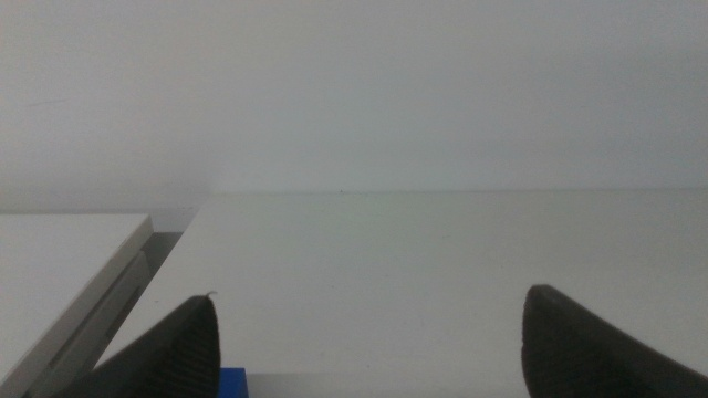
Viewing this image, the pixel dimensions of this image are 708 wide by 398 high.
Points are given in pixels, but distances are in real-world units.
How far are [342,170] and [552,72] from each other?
0.891 feet

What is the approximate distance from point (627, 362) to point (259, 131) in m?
0.569

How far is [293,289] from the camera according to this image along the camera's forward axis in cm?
46.3

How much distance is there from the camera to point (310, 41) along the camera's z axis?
0.568m

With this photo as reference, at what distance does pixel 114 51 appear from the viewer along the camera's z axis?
581 mm

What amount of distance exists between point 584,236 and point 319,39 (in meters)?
0.362

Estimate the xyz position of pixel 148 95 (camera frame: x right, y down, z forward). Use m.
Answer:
(-0.245, -0.124, 0.602)

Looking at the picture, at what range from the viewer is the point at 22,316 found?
0.429 m

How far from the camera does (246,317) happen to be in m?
0.429

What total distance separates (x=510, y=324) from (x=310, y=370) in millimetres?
168

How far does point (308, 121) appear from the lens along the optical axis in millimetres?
609

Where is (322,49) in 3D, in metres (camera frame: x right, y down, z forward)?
(-0.035, -0.171, 0.571)

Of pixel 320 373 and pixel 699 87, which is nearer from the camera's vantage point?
pixel 320 373

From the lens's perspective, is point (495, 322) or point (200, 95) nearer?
point (495, 322)

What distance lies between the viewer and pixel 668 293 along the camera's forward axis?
0.445 m

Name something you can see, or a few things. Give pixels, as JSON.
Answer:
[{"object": "blue cube", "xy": [231, 384]}]

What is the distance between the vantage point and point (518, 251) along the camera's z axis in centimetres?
51.3

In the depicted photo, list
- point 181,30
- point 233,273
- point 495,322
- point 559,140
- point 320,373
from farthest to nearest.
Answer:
1. point 559,140
2. point 181,30
3. point 233,273
4. point 495,322
5. point 320,373
